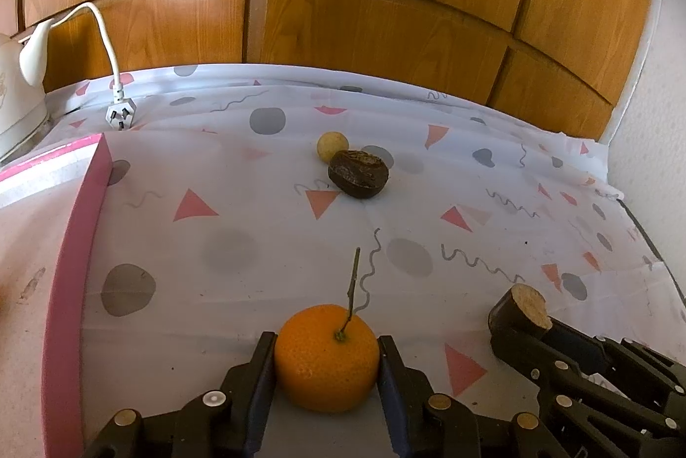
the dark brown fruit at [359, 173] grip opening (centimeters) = 4.0
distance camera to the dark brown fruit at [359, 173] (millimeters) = 196
